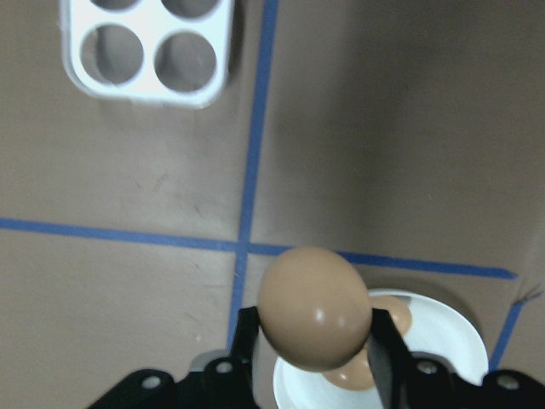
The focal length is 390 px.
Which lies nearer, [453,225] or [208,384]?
[208,384]

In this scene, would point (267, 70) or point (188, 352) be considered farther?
point (188, 352)

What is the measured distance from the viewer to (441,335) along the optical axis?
34.2cm

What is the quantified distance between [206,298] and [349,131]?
18.4 cm

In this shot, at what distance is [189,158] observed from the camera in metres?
0.30

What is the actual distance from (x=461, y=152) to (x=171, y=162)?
0.22 m

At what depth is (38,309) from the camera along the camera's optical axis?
34.8 centimetres

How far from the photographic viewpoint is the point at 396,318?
0.31 m

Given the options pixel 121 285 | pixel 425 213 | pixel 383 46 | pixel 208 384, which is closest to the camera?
pixel 208 384

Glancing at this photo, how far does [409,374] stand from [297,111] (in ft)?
0.71

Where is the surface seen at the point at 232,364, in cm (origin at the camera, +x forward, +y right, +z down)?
(10.9, -1.2, 4.4)

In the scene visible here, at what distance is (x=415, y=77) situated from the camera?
27.8 cm

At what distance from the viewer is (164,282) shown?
1.103 ft

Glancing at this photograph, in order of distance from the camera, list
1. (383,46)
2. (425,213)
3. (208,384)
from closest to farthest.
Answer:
(208,384) → (383,46) → (425,213)

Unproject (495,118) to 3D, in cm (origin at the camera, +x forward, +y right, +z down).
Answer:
(28.6, 15.9, -6.3)

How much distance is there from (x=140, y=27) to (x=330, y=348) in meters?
0.22

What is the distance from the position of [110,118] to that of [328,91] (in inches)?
6.36

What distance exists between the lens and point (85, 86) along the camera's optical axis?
0.25 m

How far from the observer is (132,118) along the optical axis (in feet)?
0.96

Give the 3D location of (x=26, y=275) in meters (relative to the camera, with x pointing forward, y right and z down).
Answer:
(0.337, -0.214, 0.061)

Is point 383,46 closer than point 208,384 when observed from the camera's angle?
No

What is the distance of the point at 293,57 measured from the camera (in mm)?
276

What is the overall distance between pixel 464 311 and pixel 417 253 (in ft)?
0.24
